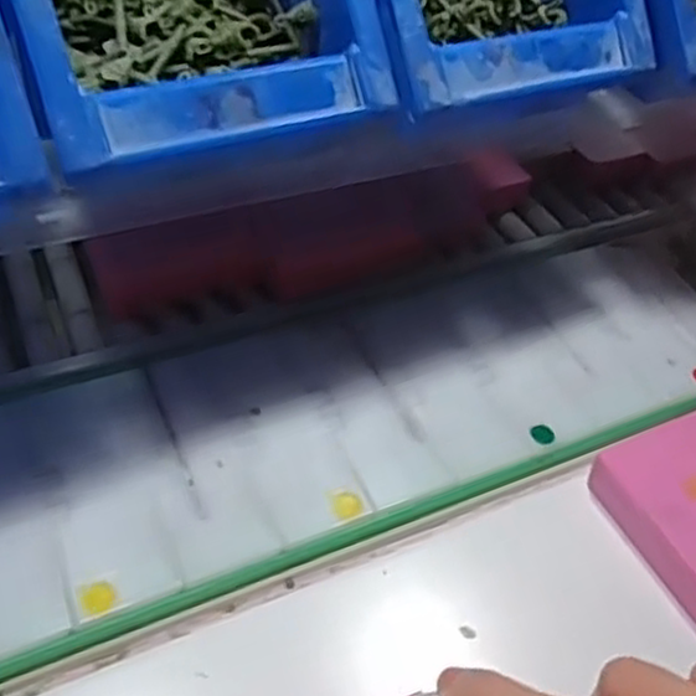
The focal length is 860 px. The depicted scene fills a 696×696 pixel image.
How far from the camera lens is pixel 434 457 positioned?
370mm

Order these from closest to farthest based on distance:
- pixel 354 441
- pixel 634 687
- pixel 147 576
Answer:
pixel 634 687 → pixel 147 576 → pixel 354 441

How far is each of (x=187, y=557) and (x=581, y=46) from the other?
25.8cm

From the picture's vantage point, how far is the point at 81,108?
27.3cm

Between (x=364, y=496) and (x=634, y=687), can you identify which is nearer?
(x=634, y=687)

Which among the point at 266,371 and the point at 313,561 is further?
the point at 266,371

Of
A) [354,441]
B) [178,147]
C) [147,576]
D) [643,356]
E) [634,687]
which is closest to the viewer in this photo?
[634,687]

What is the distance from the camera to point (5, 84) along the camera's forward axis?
264 millimetres

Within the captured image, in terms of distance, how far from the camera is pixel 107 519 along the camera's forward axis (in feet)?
1.115

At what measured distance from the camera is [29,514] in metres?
0.341

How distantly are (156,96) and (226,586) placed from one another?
0.584 feet

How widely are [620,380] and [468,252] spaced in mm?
119

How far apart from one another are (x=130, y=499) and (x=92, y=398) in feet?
0.193

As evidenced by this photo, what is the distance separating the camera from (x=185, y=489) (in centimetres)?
35.0

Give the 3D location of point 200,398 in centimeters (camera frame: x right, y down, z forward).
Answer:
(-6.4, 2.2, 38.3)

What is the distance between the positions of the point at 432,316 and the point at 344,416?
78mm

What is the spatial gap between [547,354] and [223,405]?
156mm

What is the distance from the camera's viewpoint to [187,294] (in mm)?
441

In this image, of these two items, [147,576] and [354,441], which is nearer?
[147,576]

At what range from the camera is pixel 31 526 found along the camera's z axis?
336mm

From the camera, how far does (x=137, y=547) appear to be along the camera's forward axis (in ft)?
1.089

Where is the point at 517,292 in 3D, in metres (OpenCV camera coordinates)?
(0.089, -0.029, 0.444)

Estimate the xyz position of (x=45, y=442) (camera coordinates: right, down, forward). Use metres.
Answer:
(-0.123, 0.038, 0.365)
